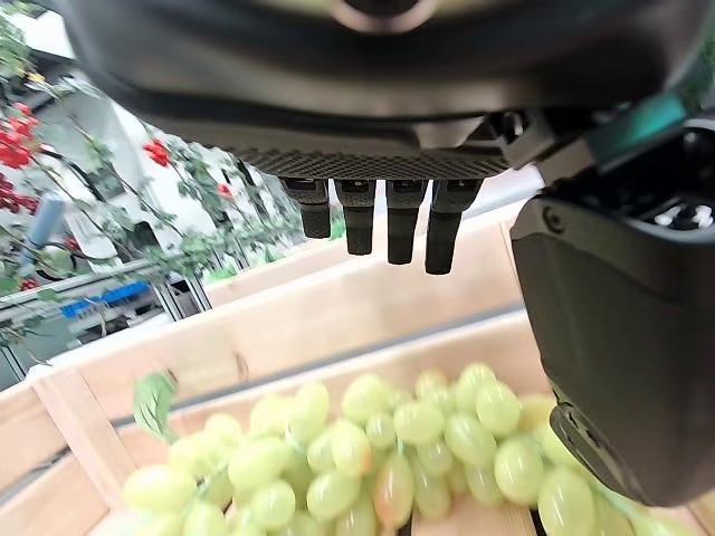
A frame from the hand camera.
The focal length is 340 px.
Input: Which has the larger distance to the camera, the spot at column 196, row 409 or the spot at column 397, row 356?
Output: Checking the spot at column 196, row 409 against the spot at column 397, row 356, the farther from the camera turns out to be the spot at column 196, row 409.
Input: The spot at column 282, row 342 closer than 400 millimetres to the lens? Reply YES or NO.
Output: YES
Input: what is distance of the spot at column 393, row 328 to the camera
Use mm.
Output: The depth of the spot at column 393, row 328 is 240 millimetres.
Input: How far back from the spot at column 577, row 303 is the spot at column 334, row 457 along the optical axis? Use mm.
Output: Compared with the spot at column 577, row 303, the spot at column 334, row 457 is farther from the lens by 90 millimetres.
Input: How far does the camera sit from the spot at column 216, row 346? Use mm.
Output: From where the picture was taken, the spot at column 216, row 346 is about 276 millimetres away.
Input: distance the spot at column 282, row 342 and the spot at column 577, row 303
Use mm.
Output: The distance from the spot at column 282, row 342 to the spot at column 577, row 303 is 230 millimetres.
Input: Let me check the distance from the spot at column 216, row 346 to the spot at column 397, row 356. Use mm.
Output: The distance of the spot at column 216, row 346 from the spot at column 397, row 356 is about 149 millimetres.
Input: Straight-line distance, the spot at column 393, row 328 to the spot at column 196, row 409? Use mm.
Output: distance from the spot at column 393, row 328 to the spot at column 196, row 409 is roughly 191 millimetres
